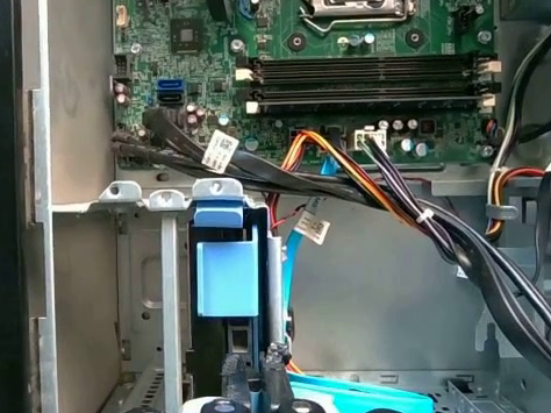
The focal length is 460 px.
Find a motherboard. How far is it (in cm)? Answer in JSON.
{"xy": [266, 26], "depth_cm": 29.6}
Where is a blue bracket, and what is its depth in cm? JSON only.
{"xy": [355, 398], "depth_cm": 18.4}
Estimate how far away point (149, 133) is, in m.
0.297
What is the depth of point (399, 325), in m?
0.316
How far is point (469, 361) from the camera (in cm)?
31.4
